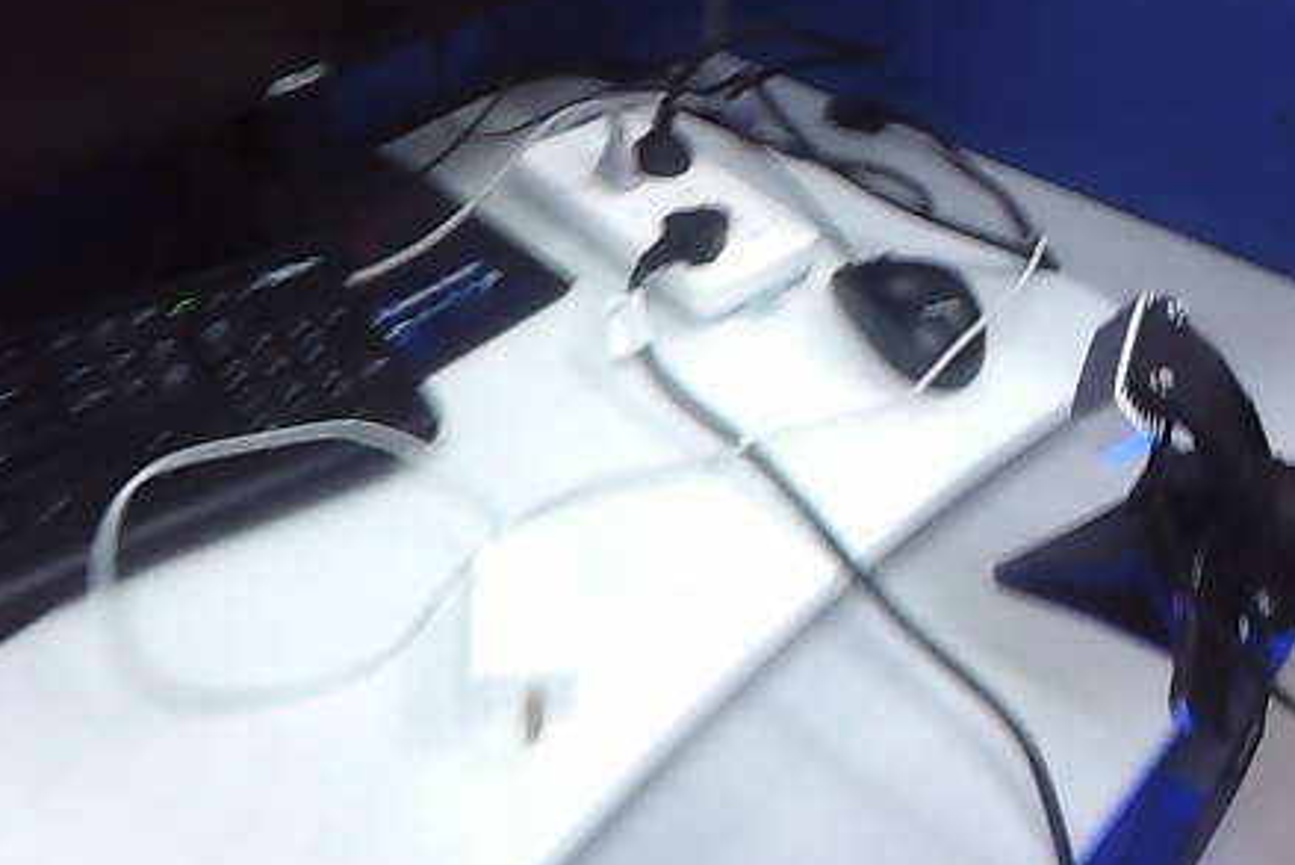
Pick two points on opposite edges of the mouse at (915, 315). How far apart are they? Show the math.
True size ≈ 6.4 cm
Edges: (873, 352), (960, 277)
Size in the image = √((960 − 873)² + (352 − 277)²) = 115 px
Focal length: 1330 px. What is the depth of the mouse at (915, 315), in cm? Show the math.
Distance = focal length × true size / size in the image = 1330 × 6.4 / 115 = 74.0 cm
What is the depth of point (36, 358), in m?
0.645
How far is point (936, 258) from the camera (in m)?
0.808
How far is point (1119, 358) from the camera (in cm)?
45.9
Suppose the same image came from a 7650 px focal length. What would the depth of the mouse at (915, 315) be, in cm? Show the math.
Distance = focal length × true size / size in the image = 7650 × 6.4 / 115 = 425.7 cm
